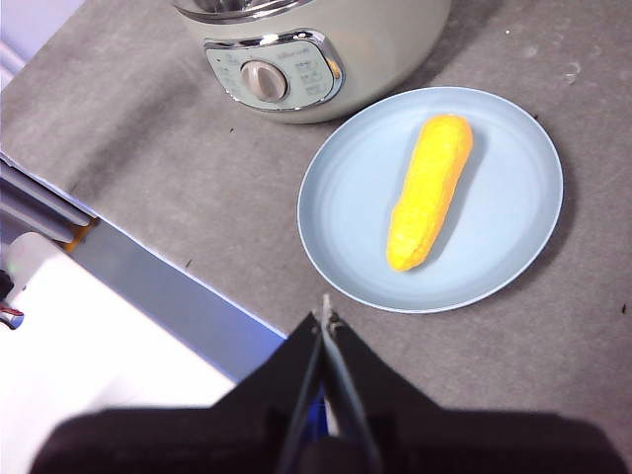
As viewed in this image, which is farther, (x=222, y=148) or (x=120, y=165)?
(x=120, y=165)

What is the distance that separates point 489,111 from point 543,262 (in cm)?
13.2

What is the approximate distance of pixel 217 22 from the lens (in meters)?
0.347

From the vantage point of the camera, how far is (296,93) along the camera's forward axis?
374 millimetres

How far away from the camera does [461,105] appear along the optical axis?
37.4 centimetres

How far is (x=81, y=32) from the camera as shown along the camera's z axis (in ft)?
2.323

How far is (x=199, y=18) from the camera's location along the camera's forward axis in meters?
0.359

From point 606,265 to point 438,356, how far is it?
12.6 centimetres

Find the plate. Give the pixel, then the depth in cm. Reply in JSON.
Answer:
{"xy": [341, 212], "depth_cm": 37.7}

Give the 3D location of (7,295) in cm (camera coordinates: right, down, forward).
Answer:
(-33.8, 6.4, 47.7)

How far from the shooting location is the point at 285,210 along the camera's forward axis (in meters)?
0.407

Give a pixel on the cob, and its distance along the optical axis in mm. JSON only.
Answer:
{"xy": [430, 193], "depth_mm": 323}

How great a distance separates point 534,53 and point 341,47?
178 mm

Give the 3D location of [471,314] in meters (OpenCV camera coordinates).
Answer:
(0.102, 0.055, 0.309)

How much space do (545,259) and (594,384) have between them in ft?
0.278

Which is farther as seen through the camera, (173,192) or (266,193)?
(173,192)

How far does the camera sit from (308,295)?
358mm

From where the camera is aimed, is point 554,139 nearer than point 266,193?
Yes

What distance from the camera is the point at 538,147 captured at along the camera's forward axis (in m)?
0.330
